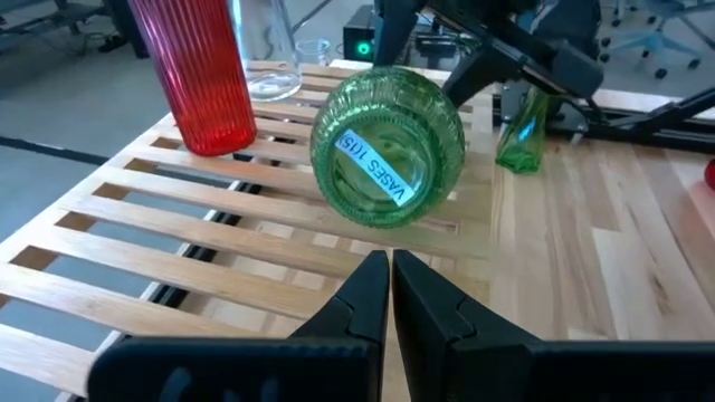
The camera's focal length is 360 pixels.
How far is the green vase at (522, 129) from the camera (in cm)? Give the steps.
Actual size: about 4.7 cm
Edge pixels: (509, 126), (544, 134)
Size in pixels = sqrt((544 - 509)^2 + (134 - 126)^2) = 36 px
Distance = focal length * actual size / size in pixels = 360 * 4.7 / 36 = 47.0 cm
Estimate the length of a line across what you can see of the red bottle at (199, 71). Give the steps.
Actual size: about 4.9 cm
Edge pixels: (161, 81), (240, 61)
Size in pixels = sqrt((240 - 161)^2 + (81 - 61)^2) = 81 px
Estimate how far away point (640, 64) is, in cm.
265.0
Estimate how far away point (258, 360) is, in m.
0.034
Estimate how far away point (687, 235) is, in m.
0.416
